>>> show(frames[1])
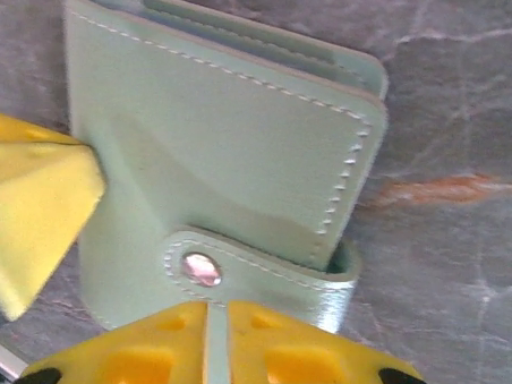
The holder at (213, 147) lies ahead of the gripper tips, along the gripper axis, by 14 mm.
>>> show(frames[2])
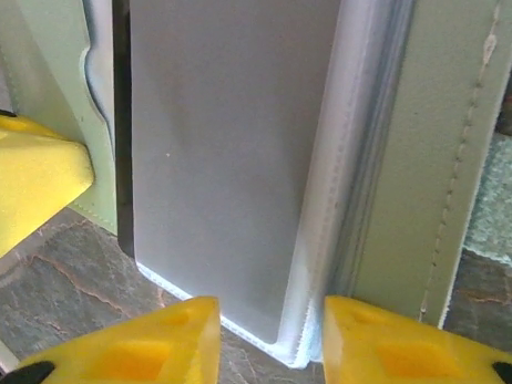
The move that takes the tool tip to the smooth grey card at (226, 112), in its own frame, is 9 mm left, 42 mm up and 13 mm forward.
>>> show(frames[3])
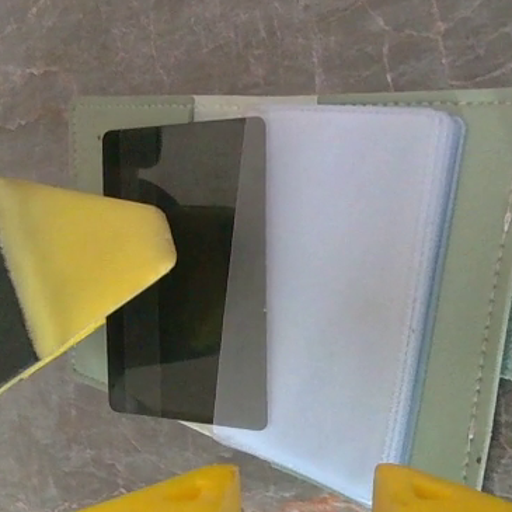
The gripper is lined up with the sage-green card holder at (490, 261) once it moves 42 mm right and 22 mm up.
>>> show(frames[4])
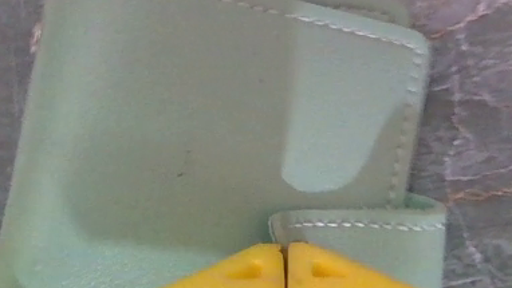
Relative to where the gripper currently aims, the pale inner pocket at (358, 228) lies 13 mm right and 2 mm up.
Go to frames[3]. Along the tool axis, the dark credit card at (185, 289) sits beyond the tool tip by 78 mm.
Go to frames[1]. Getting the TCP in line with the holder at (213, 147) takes 1 mm left and 34 mm up.
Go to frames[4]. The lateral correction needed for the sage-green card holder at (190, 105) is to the left.
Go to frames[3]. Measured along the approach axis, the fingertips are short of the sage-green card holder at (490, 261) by 46 mm.
